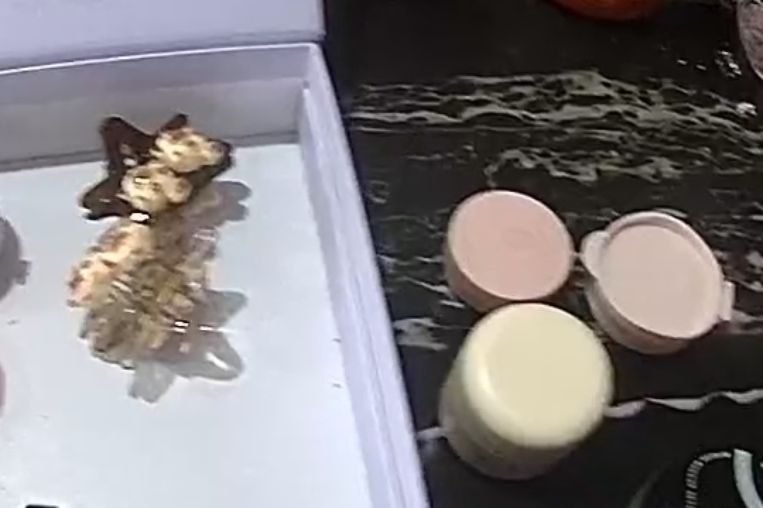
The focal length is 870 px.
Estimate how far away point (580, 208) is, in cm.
38.0
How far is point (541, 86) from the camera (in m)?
0.413
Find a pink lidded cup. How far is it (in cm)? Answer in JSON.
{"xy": [653, 280], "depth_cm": 34.3}
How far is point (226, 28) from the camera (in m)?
0.318
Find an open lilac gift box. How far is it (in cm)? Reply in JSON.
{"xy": [377, 446], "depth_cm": 28.2}
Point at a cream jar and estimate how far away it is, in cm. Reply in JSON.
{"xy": [529, 390], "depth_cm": 28.0}
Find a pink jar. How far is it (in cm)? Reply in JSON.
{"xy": [512, 249], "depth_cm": 33.9}
